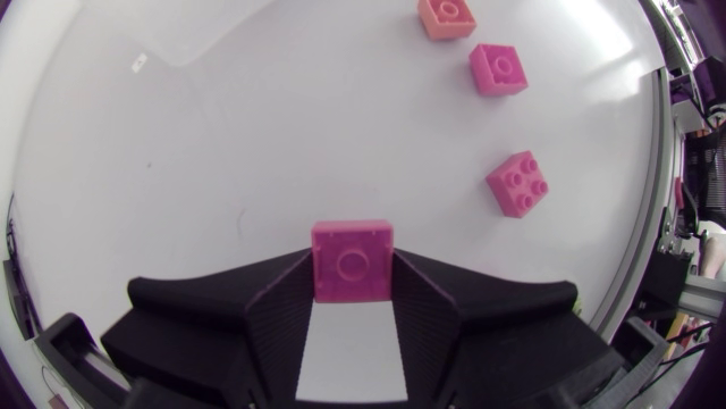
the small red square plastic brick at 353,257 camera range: 95 mm.
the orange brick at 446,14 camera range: 136 mm.
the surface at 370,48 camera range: 156 mm.
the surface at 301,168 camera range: 152 mm.
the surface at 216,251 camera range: 151 mm.
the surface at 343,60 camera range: 155 mm.
